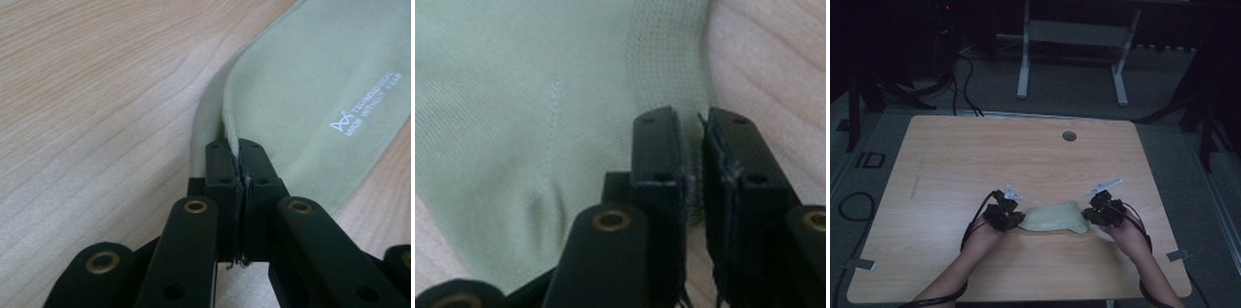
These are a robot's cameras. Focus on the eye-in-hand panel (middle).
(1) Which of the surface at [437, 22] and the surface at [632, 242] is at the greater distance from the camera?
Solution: The surface at [437, 22].
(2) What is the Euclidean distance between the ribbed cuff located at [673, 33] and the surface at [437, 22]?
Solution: 6.6 cm.
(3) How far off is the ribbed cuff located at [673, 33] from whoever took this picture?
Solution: 12.1 cm.
